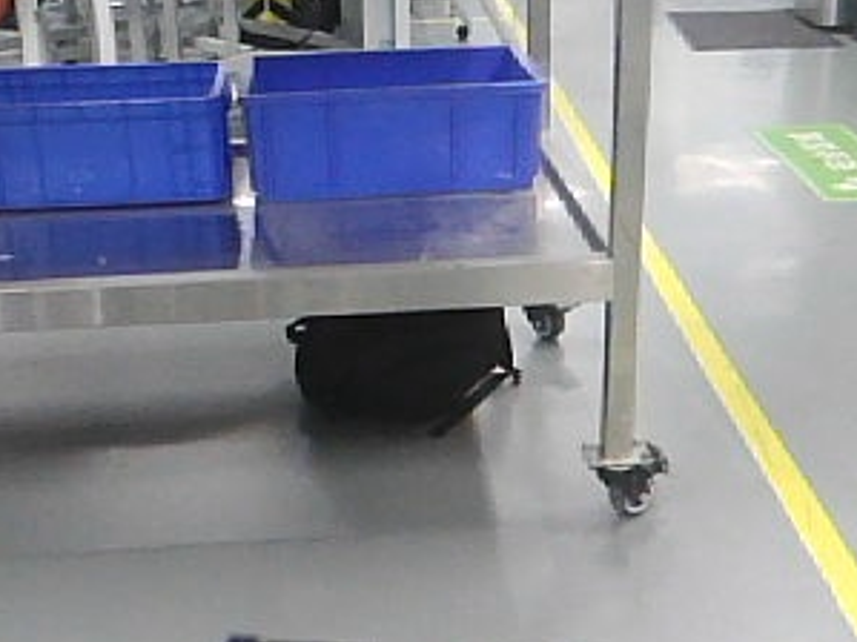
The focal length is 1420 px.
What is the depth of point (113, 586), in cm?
185.8
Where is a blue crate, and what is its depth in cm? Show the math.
Position in the image: (382, 124)
Edge pixels: (251, 129), (543, 116)
Size in pixels = √((543 - 251)² + (129 - 116)²) = 292 px
Actual size ≈ 43.6 cm
Depth = focal length × actual size / size in pixels = 1420 × 43.6 / 292 = 212.0 cm
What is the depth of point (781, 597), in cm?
179.9
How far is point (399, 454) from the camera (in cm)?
218.5
